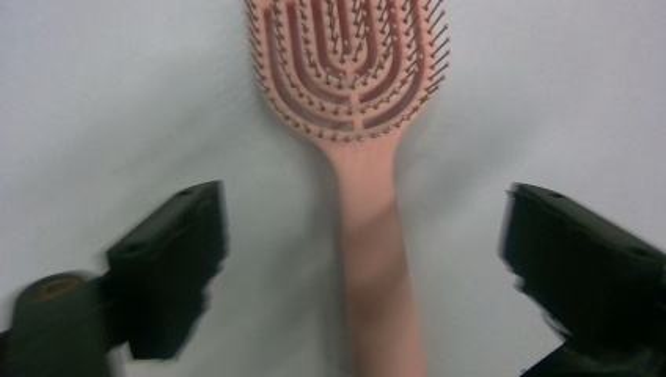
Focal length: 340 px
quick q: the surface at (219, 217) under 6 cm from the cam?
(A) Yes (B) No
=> (B)
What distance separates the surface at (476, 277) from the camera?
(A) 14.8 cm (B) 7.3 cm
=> (A)
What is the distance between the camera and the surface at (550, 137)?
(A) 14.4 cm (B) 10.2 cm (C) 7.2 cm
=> (A)
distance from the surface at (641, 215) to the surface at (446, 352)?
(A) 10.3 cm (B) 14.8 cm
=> (A)
